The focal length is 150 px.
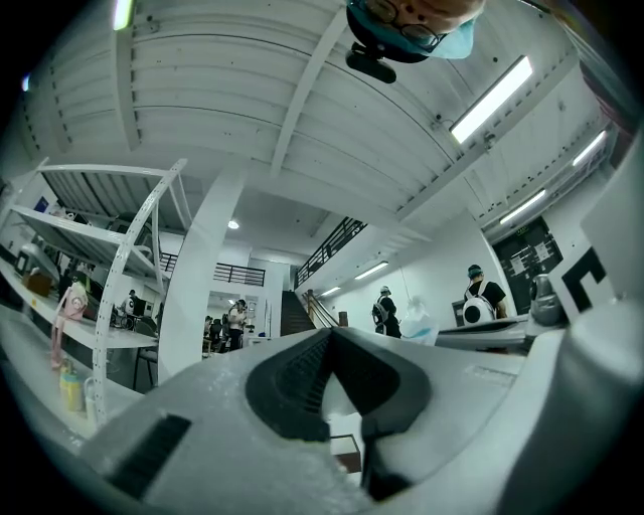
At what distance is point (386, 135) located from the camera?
1.295m

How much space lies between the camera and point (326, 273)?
4.292 metres

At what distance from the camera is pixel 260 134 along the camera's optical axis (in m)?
1.239

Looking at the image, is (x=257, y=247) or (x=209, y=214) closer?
(x=209, y=214)

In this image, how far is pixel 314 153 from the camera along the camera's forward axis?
1489 mm

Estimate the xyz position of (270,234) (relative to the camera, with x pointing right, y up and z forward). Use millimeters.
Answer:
(-2447, 890, 6492)

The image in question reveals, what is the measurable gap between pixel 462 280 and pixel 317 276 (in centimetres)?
371.7

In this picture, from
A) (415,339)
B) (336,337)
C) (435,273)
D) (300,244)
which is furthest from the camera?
(300,244)

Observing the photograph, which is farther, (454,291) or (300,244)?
(300,244)

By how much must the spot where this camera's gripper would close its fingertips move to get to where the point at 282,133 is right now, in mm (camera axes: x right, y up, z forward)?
(-404, 1175, 1041)

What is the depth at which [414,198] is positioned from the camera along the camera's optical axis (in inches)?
81.37

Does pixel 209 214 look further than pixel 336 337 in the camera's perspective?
Yes

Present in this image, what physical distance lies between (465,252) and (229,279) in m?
7.028

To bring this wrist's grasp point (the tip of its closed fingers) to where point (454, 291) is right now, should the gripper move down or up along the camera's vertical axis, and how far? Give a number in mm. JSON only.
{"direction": "down", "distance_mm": 618}

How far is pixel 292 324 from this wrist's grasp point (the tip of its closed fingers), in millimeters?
4331

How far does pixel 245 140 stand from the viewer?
126.3 cm

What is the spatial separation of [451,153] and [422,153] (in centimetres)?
42.6

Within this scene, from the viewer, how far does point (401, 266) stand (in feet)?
11.239

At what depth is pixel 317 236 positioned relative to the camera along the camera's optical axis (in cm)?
704.6

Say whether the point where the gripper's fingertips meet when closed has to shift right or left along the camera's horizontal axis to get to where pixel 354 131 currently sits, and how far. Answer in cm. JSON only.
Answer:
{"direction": "right", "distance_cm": 29.0}

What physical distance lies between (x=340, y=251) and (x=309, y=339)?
3.678m

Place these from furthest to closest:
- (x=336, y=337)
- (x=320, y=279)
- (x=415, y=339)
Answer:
(x=320, y=279) > (x=415, y=339) > (x=336, y=337)

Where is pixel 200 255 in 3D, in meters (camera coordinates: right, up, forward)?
(-0.832, -0.008, 0.850)

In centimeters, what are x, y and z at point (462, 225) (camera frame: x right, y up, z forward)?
(259.3, 55.1, 227.5)

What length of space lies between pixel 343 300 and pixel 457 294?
136.03 inches

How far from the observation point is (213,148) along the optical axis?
1.254m

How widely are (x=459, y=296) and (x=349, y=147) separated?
2.966 metres
